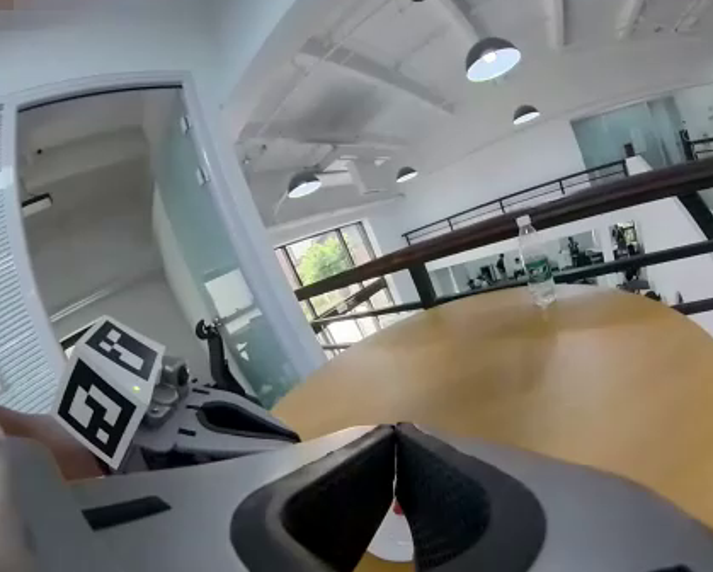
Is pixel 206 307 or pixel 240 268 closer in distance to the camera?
pixel 240 268

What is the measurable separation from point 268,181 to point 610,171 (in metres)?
6.92

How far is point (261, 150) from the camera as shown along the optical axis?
394.0 centimetres

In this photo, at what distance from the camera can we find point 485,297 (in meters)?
0.77

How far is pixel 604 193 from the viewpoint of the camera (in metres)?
0.46

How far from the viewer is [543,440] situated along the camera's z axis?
24.2 cm

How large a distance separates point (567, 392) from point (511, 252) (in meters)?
5.42

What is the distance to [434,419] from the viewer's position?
1.263 feet

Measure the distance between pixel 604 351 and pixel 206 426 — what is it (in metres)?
0.55

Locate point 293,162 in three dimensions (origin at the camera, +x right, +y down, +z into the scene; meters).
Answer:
(-1.259, -2.367, 4.734)

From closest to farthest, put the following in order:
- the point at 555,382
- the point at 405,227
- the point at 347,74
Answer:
the point at 555,382 < the point at 347,74 < the point at 405,227

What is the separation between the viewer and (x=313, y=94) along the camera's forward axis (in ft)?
10.86

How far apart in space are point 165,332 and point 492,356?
374.8 centimetres

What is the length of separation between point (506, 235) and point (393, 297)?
510.4 cm

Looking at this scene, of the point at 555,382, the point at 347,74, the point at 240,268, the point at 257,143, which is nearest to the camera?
the point at 555,382

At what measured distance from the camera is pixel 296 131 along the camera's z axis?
3.98 meters

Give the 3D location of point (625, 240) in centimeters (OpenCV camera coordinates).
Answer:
(541.8, -100.4, 349.9)

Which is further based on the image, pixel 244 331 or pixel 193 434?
pixel 244 331

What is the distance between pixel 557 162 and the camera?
419.6 centimetres

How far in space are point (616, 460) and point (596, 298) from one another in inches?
16.86

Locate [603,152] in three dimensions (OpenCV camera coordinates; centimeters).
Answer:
(498.8, -291.1, 351.1)

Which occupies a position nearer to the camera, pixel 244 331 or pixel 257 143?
pixel 244 331

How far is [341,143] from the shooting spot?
472.6cm
